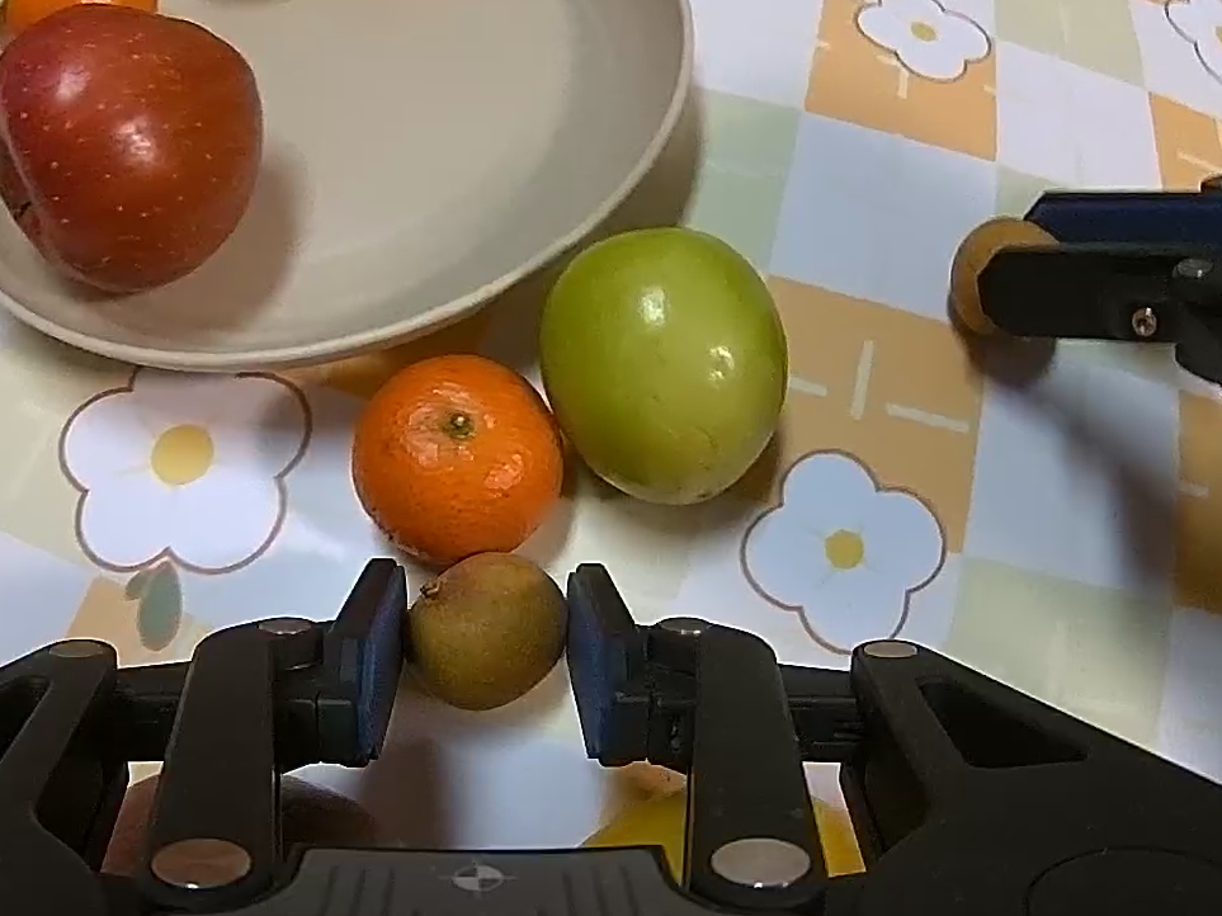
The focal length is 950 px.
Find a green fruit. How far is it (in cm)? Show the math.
Position in the image: (664, 346)
Edge pixels: (652, 230), (675, 503)
Span in the image = sqrt((675 - 652)**2 + (503 - 230)**2) = 274 px
Physical span ~ 4.9 cm
Depth = focal length * physical span / span in the image = 950 * 4.9 / 274 = 17.0 cm
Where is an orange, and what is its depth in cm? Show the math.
Position in the image: (459, 444)
Edge pixels: (354, 482), (557, 433)
Span in the image = sqrt((557 - 354)**2 + (482 - 433)**2) = 209 px
Physical span ~ 3.7 cm
Depth = focal length * physical span / span in the image = 950 * 3.7 / 209 = 16.8 cm
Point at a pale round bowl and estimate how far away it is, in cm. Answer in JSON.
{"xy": [467, 107], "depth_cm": 23.8}
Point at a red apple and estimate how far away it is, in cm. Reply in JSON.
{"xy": [121, 118], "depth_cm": 17.5}
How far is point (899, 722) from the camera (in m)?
0.079
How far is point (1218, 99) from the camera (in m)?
0.236
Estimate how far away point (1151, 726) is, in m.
0.151
